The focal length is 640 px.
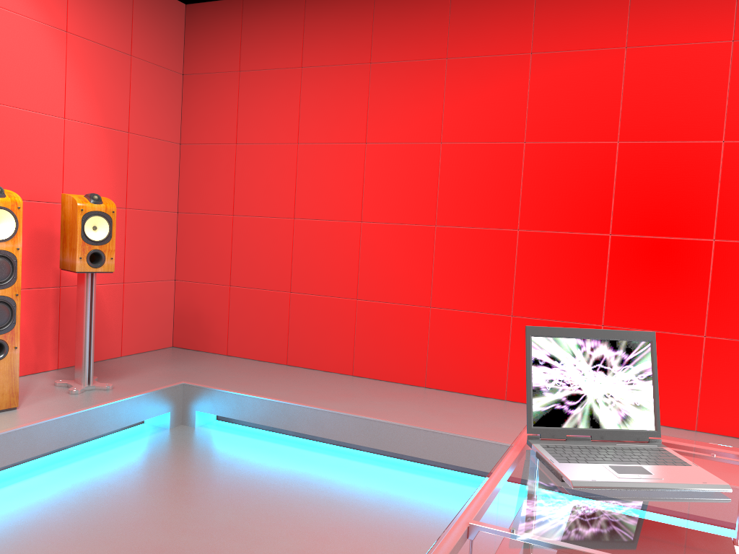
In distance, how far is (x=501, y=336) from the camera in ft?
12.3

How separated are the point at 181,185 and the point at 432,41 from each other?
2.09 m

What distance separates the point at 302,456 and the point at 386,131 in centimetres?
202

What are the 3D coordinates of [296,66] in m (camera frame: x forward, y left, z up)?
(4.25, 0.49, 1.40)

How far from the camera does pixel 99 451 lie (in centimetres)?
325

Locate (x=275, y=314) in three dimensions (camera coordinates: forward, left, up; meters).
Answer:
(4.39, 0.65, -0.26)

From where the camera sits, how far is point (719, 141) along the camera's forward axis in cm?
325

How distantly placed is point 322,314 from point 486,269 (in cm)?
115

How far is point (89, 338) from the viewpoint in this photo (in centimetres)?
346

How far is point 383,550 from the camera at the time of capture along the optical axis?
240 cm

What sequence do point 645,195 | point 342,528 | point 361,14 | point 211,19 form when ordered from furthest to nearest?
1. point 211,19
2. point 361,14
3. point 645,195
4. point 342,528

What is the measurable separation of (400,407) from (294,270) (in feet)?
4.35

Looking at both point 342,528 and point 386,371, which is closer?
point 342,528

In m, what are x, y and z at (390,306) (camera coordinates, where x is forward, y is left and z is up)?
(4.03, -0.13, -0.19)

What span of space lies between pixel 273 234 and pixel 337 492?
6.60ft

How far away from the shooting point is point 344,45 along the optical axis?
4099 millimetres

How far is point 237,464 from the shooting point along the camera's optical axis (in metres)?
3.17

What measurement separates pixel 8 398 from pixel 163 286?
1.73 m

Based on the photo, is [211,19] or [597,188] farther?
[211,19]

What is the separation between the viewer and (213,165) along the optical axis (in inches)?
180

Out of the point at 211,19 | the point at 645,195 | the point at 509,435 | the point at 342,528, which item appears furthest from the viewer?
the point at 211,19

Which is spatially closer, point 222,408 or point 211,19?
point 222,408

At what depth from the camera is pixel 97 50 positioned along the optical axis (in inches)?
155
